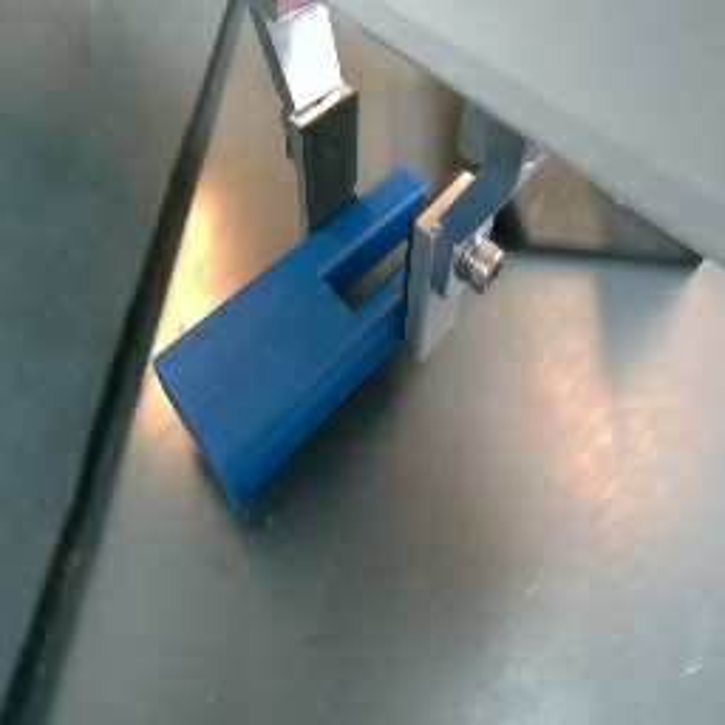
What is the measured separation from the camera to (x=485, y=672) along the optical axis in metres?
0.116

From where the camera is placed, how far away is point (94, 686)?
0.109m

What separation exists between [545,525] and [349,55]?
0.215 meters

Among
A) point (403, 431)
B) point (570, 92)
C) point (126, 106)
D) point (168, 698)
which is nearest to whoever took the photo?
point (570, 92)

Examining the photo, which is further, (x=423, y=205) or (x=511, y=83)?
(x=423, y=205)

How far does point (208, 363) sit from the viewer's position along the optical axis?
13.2cm

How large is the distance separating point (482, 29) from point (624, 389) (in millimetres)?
130

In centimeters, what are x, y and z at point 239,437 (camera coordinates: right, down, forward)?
(-3.2, 1.5, 12.2)

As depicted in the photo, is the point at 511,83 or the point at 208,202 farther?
the point at 208,202

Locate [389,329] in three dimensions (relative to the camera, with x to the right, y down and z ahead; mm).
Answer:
(12, -8, 146)

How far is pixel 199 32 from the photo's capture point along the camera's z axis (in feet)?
0.725

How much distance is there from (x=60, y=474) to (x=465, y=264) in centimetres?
11.9

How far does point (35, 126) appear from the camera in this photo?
5.55 inches

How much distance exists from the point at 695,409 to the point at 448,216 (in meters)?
0.114

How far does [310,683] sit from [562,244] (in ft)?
0.510

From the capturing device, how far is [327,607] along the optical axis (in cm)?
12.1

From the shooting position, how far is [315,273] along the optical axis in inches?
5.92

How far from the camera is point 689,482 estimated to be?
14.5 centimetres

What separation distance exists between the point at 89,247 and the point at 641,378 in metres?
0.197

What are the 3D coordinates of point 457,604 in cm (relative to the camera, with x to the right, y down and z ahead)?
(2.9, 5.1, 12.3)

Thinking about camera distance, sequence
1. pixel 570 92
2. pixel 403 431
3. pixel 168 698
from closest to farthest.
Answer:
pixel 570 92 < pixel 168 698 < pixel 403 431

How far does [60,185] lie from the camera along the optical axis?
0.142m
